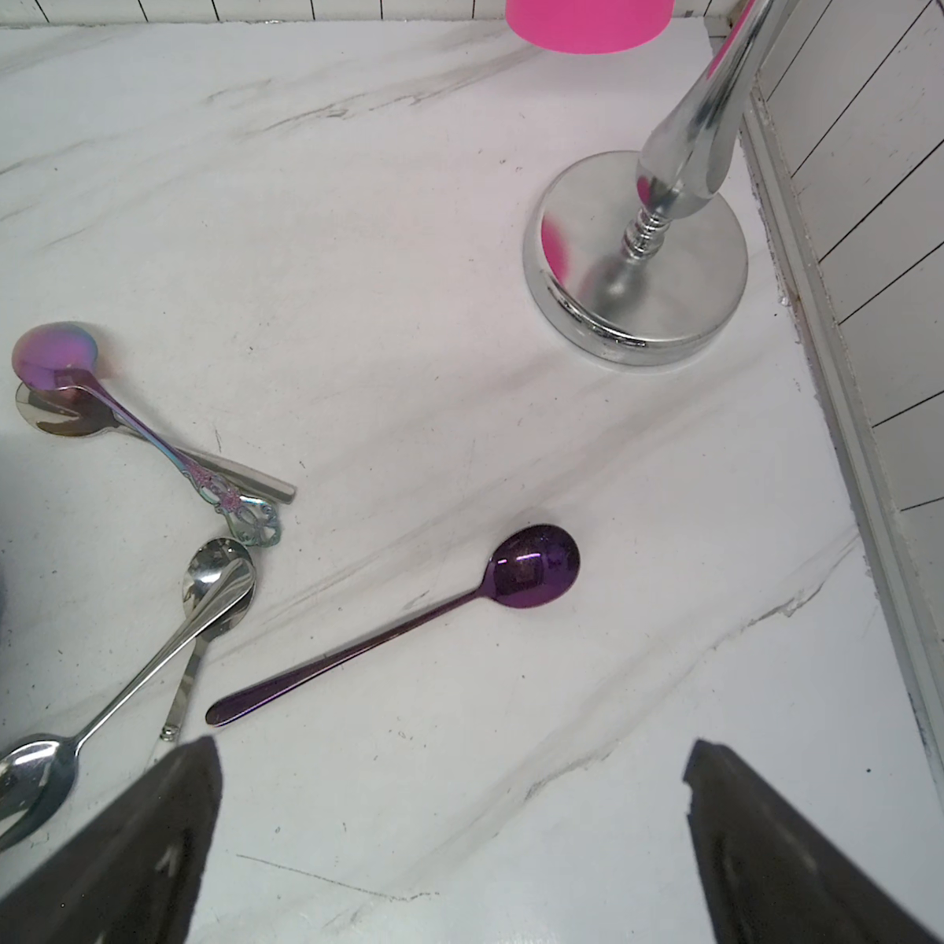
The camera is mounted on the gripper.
How far is it, along the gripper's heading, from the fingertips to the dark purple spoon at 534,564? Answer: Close to 6.6 inches.
Which way is the dark purple spoon at 534,564, left or right of the gripper jaws? Answer: Right, no doubt.
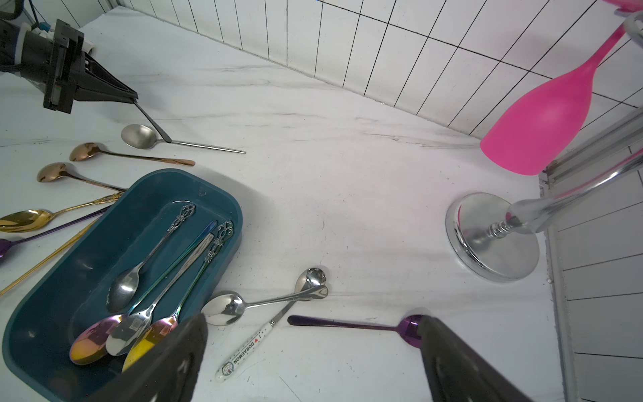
How far is it, along the gripper's heading, from the fingertips to the storage box at 163,184? Answer: Close to 10.0 inches.
Which way is the purple spoon at 348,325, left or right of the gripper jaws? Answer: Right, no doubt.
